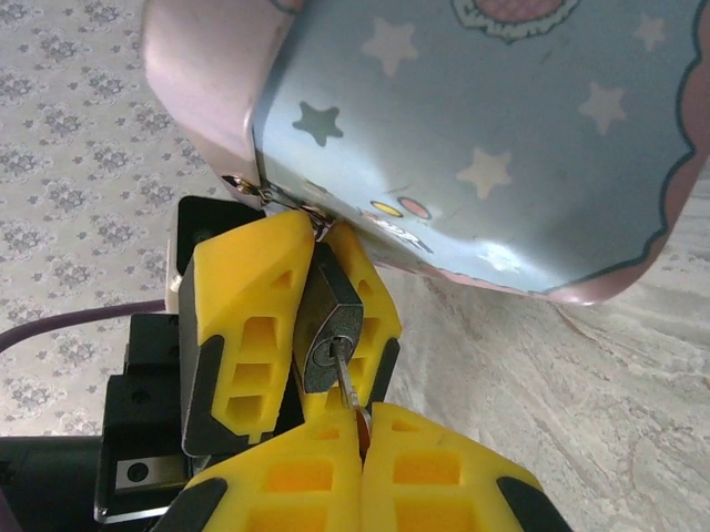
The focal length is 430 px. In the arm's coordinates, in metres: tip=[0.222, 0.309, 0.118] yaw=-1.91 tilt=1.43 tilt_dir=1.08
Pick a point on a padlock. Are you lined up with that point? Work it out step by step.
Padlock: at (327, 334)
Going straight down, the gripper lands: right of the picture
Gap right in the picture ≈ -0.021 m
Gap up in the picture ≈ 0.014 m
Picture right, in the arm's axes = (cos(yaw), sin(yaw)) = (cos(-1.91), sin(-1.91)) = (-0.333, -0.943)
Picture up, in the arm's axes = (-sin(yaw), cos(yaw)) = (0.943, -0.333)
Move = gap right × picture right + gap up × picture up = -0.021 × (-0.333, -0.943) + 0.014 × (0.943, -0.333) = (0.020, 0.015) m
Target = tip + move = (0.222, 0.309) + (0.020, 0.015) = (0.242, 0.324) m
Distance to move = √(0.020² + 0.015²) = 0.025 m
Lined up (within 0.02 m)? 0.025 ≥ 0.02, so no
